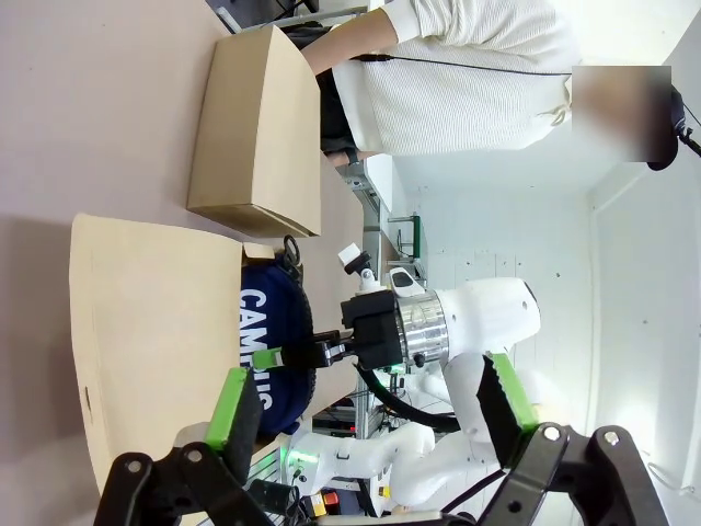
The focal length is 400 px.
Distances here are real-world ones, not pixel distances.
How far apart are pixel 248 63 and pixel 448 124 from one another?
0.519 m

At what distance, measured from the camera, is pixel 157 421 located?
26.1 centimetres

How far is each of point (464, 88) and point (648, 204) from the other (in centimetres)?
265.3

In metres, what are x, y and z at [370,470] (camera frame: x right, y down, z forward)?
(0.054, 0.532, 0.956)

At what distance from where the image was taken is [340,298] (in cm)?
102.8

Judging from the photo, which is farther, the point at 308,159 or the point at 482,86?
the point at 482,86

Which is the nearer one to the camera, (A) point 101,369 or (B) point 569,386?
(A) point 101,369

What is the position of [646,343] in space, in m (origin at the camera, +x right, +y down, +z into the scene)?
(2.192, 0.552, 2.325)

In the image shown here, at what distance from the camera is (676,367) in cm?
192.9

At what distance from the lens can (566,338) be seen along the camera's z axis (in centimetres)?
315.7

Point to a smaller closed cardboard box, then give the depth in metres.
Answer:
(257, 132), 0.404 metres

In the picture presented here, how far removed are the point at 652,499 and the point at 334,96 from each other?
0.892m

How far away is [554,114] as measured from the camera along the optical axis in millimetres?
776

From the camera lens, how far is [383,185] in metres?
1.733

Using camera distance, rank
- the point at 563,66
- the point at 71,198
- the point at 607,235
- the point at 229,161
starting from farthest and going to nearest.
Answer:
1. the point at 607,235
2. the point at 563,66
3. the point at 229,161
4. the point at 71,198

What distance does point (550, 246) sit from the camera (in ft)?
10.931

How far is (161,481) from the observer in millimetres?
84

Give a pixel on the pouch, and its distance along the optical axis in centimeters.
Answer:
(268, 341), 48.0 centimeters

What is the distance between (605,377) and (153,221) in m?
3.572
